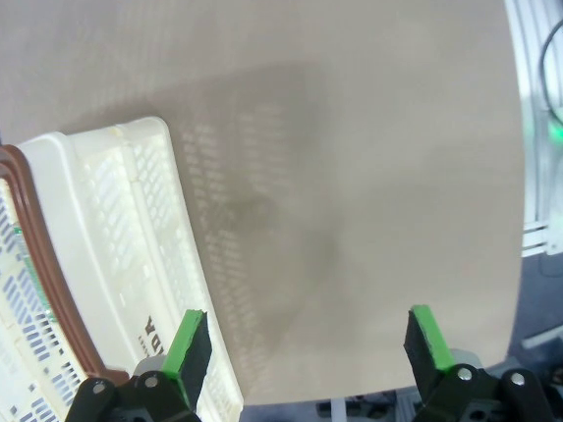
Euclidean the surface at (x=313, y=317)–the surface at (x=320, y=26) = 11.8 inches
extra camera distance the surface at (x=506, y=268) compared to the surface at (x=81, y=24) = 2.0 inches
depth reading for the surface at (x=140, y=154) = 10.6 inches
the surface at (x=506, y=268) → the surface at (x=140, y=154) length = 15.6 inches
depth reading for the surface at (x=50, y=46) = 12.1 inches
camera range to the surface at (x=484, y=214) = 13.1 inches
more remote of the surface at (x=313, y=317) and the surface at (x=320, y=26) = the surface at (x=313, y=317)
